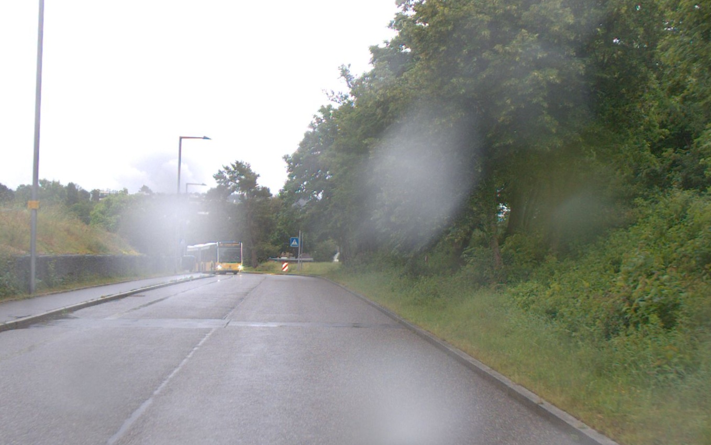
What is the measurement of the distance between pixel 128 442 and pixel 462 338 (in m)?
7.16

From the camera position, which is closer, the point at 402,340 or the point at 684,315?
the point at 684,315

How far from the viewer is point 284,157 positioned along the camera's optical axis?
207 ft

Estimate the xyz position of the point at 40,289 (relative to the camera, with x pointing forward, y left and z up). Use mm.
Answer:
(22809, 8624, -1744)

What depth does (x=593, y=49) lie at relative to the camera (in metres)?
20.3

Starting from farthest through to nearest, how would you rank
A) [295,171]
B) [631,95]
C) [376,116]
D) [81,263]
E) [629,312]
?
[295,171] → [376,116] → [81,263] → [631,95] → [629,312]

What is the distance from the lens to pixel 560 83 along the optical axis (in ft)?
66.6

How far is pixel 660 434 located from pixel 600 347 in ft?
10.8

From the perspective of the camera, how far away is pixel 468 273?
25.2 meters

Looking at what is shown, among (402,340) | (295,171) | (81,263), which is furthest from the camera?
(295,171)

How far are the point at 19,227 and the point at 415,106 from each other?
41.9 ft

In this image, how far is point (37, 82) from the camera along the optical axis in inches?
879

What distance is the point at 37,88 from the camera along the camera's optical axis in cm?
2230

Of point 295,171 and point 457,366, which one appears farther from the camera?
point 295,171

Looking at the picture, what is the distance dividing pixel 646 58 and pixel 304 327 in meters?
9.99

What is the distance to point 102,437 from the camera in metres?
6.38

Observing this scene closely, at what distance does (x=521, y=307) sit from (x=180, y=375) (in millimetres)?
7262

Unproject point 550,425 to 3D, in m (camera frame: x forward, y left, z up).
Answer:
(7.15, -1.64, -1.63)

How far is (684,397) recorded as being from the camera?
7.47m

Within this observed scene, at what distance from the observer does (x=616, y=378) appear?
851 cm

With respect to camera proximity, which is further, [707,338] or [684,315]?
[684,315]

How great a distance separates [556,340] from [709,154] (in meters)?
31.6

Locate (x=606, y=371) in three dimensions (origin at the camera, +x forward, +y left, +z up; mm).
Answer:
(8837, -2601, -1471)
